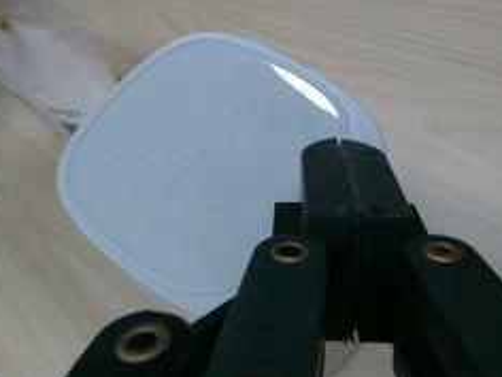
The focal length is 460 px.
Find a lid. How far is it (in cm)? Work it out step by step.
Position in the image: (179, 165)
Edge pixels: (108, 255), (302, 66)
Apparent size = √((302 − 108)² + (255 − 66)²) = 271 px
Physical size ≈ 8.6 cm
Depth = focal length × physical size ÷ apparent size = 460 × 8.6 ÷ 271 = 14.6 cm
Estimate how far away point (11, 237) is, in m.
0.296
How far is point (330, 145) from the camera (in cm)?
11.4
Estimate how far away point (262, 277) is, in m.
0.065
